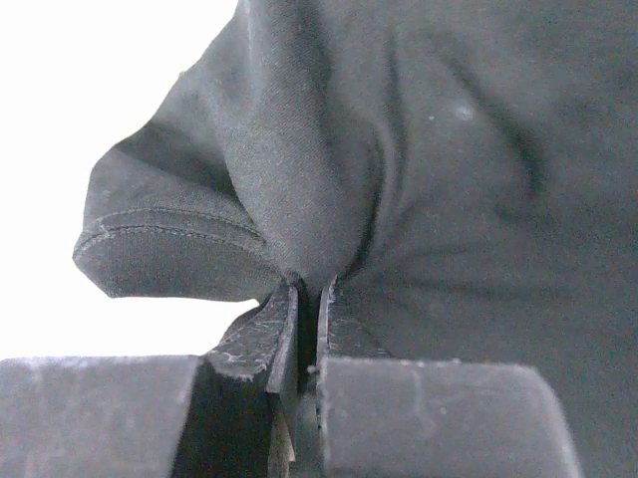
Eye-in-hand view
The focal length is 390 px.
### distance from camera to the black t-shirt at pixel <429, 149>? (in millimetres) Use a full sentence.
The camera's distance to the black t-shirt at pixel <429, 149> comes out to 158 millimeters.

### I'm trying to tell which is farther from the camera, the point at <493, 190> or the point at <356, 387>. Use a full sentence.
Seen from the camera, of the point at <493, 190> and the point at <356, 387> the further one is the point at <493, 190>.

